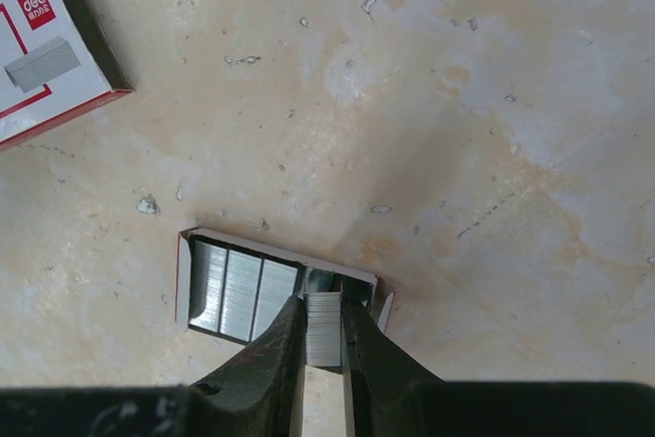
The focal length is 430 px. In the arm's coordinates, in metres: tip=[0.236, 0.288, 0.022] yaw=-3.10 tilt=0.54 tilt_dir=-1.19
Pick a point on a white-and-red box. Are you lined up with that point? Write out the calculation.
White-and-red box: at (19, 69)
Going straight down, the gripper lands at: (328, 303)
Offset right in the image: about -0.096 m
Offset up in the image: about 0.074 m
Image right, in the arm's axes = (cos(yaw), sin(yaw)) = (cos(-3.10), sin(-3.10)) = (-0.999, -0.042)
Image up, in the arm's axes = (-sin(yaw), cos(yaw)) = (0.042, -0.999)
Move = offset right * image right + offset up * image up = -0.096 * (-0.999, -0.042) + 0.074 * (0.042, -0.999) = (0.099, -0.070) m
New position = tip + move = (0.236, 0.288) + (0.099, -0.070) = (0.335, 0.218) m
Length of the move = sqrt(0.099^2 + (-0.070)^2) = 0.121 m
Lined up (within 0.02 m)? 0.121 >= 0.02, so no
